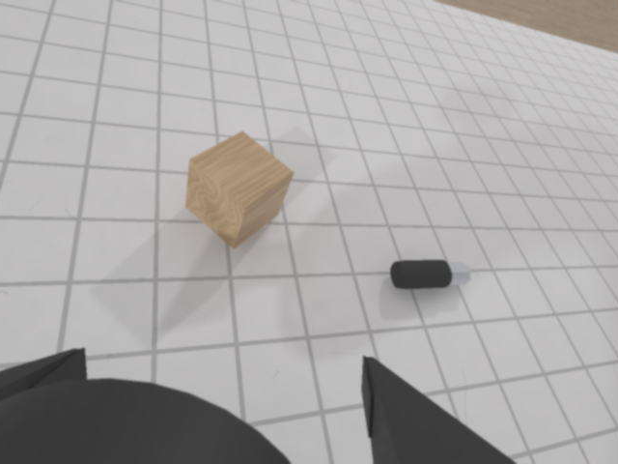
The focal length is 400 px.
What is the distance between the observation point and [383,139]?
295 mm

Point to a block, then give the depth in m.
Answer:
[237,188], 0.181 m

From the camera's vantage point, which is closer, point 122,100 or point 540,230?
point 122,100

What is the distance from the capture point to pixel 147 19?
0.963ft

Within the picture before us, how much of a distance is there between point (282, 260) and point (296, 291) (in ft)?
0.06

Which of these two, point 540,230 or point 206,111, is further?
point 540,230

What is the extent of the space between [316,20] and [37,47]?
22.7 cm

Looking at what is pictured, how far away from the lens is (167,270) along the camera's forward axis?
186 mm

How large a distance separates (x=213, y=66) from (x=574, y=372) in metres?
0.30

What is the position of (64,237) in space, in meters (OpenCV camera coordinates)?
(-0.107, 0.002, 0.181)

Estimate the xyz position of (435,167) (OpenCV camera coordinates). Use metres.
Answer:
(0.094, -0.047, 0.294)

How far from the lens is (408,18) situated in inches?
17.40

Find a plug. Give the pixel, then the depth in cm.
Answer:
(429, 274), 21.3 cm

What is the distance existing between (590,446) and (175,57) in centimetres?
33.5

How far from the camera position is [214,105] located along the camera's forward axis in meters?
0.26

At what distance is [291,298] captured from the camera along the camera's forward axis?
196 mm

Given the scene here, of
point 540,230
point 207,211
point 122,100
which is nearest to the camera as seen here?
point 207,211

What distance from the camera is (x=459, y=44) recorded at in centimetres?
44.3

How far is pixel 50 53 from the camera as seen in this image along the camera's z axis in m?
0.24
